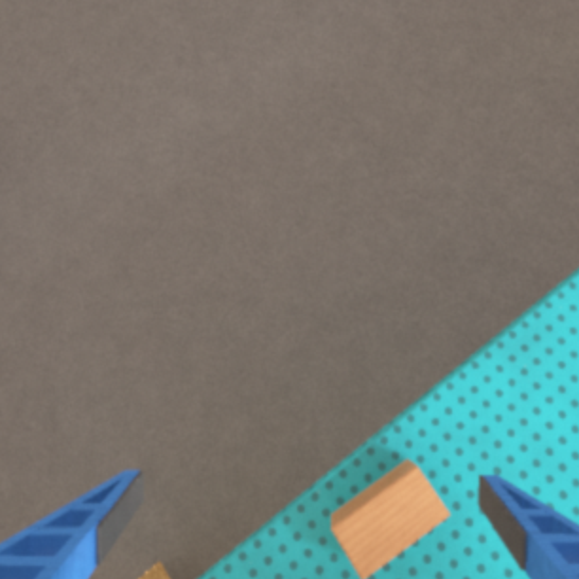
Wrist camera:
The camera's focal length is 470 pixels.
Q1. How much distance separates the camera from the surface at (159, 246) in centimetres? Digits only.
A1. 136

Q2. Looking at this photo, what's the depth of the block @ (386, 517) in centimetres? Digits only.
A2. 30

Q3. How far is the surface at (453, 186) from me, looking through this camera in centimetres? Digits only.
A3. 132

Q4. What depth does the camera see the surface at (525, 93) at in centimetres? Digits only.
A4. 137

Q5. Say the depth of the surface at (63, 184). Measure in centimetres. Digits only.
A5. 144

